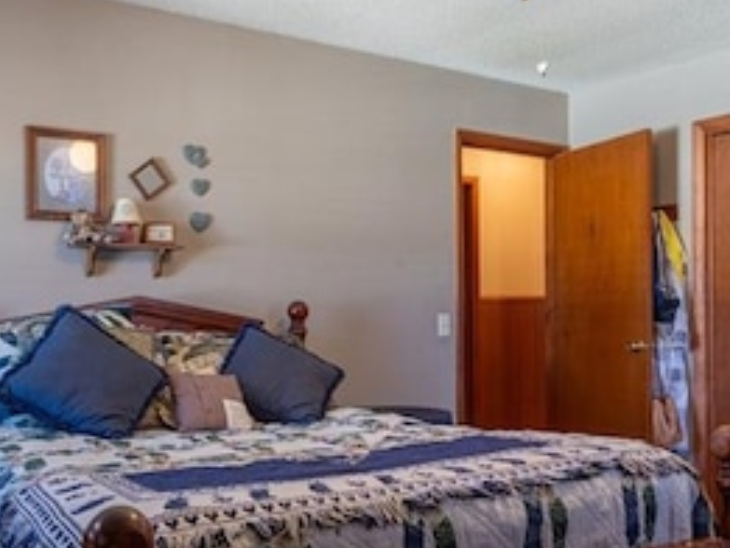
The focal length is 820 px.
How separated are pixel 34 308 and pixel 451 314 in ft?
7.12

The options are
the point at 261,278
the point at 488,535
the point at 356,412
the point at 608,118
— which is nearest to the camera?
the point at 488,535

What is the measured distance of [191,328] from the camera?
11.3 feet

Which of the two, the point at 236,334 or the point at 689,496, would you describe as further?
the point at 236,334

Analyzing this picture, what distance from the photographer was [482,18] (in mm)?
3784

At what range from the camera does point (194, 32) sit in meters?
3.71

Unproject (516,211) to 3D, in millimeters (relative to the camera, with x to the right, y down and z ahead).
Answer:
(1104, -455, 6176)

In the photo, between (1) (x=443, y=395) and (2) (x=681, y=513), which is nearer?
(2) (x=681, y=513)

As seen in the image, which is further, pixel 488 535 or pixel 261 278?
pixel 261 278

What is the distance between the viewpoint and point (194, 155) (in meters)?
3.66

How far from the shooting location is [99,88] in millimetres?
3446

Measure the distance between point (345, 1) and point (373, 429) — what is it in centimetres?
190

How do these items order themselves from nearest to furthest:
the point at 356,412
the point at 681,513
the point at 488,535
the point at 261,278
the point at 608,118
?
the point at 488,535
the point at 681,513
the point at 356,412
the point at 261,278
the point at 608,118

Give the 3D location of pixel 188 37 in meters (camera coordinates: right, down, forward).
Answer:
(-0.80, -1.05, 3.69)

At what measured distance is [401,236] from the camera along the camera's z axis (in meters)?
4.31

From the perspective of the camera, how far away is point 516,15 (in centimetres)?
377

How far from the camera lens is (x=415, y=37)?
4.03 metres

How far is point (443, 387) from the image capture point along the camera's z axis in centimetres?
439

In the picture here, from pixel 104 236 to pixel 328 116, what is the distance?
1.35m

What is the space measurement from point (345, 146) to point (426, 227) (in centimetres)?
63

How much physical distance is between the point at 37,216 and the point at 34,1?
34.2 inches

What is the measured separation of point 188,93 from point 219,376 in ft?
4.63

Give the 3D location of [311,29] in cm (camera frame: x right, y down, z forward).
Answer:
(-26, -114, 389)
